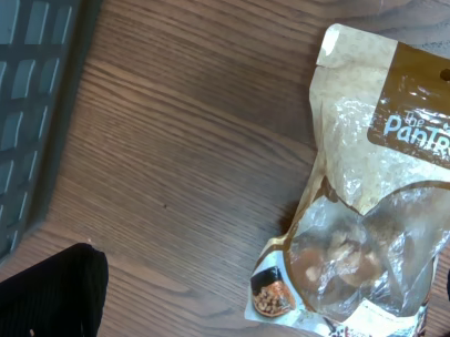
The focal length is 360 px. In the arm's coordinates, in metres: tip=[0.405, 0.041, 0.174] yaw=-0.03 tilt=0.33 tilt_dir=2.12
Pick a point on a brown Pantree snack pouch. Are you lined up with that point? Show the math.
Brown Pantree snack pouch: at (436, 131)
Spot straight below the gripper: (315, 148)
Gap right in the picture ≈ 0.072 m
Gap up in the picture ≈ 0.017 m
Picture right, in the arm's axes = (cos(yaw), sin(yaw)) = (cos(-0.03), sin(-0.03)) = (1.000, -0.030)
Picture up, in the arm's axes = (-sin(yaw), cos(yaw)) = (0.030, 1.000)
Move = gap right × picture right + gap up × picture up = 0.072 × (1.000, -0.030) + 0.017 × (0.030, 1.000) = (0.073, 0.015) m
Target = tip + move = (0.405, 0.041) + (0.073, 0.015) = (0.478, 0.056) m
Distance to move = √(0.073² + 0.015²) = 0.075 m
Lined up (within 0.02 m)? 0.075 ≥ 0.02, so no
